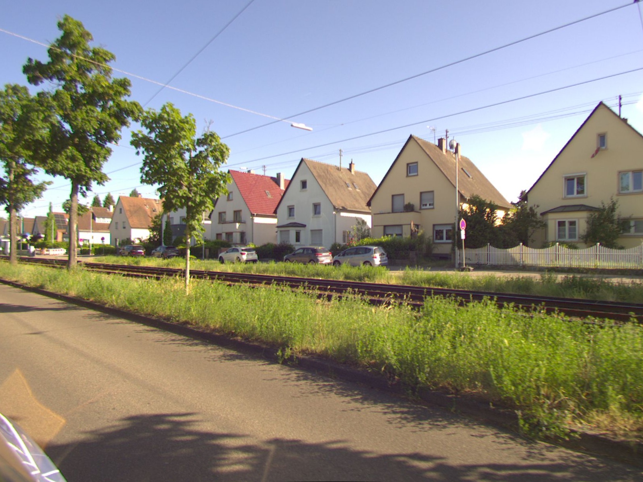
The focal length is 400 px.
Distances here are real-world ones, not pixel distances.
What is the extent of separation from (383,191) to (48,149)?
26046 millimetres

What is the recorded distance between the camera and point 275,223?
5259 cm

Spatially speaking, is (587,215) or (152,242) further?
(152,242)

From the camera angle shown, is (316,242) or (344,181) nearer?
(316,242)

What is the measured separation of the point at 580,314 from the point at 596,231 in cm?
1682

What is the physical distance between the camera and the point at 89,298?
10.7m

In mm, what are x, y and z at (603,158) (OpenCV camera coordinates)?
(17768, -5071, 24662)

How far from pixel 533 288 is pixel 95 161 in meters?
15.9

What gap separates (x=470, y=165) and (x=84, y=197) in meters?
36.8

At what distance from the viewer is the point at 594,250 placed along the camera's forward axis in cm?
2424

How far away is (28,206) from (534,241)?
32.7 m

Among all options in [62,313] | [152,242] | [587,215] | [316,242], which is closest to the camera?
[62,313]

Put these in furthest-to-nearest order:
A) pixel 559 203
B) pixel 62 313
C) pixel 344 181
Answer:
1. pixel 344 181
2. pixel 559 203
3. pixel 62 313

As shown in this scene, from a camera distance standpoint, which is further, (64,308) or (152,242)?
(152,242)

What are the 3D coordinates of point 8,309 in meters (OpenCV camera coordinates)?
(-7.99, 1.70, 10.56)

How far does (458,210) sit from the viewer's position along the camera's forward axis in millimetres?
31161

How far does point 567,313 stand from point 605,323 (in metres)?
0.72

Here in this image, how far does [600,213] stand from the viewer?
23.3 metres

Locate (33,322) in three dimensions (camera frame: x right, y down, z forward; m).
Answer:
(-5.90, 1.63, 8.47)

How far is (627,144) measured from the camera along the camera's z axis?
78.0ft

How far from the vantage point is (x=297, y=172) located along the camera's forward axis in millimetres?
43750

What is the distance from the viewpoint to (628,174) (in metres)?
23.8

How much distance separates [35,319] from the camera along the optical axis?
8.89 meters
